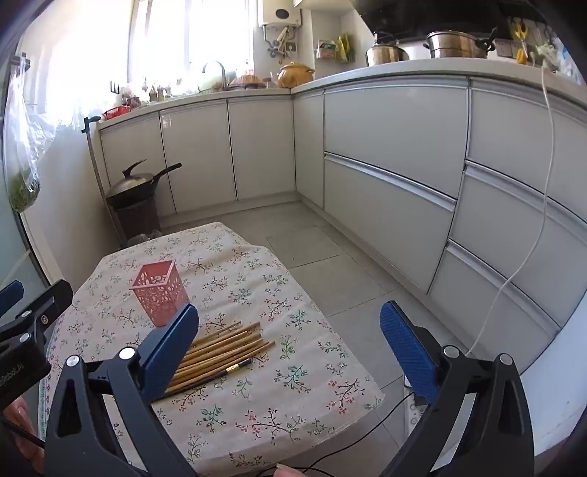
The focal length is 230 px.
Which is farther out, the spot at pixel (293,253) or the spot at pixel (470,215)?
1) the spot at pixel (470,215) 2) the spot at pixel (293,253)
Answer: 2) the spot at pixel (293,253)
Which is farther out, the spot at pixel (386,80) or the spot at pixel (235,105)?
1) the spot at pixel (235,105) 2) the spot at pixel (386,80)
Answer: 1) the spot at pixel (235,105)
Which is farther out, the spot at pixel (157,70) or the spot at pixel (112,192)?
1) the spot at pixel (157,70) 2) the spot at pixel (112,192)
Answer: 1) the spot at pixel (157,70)
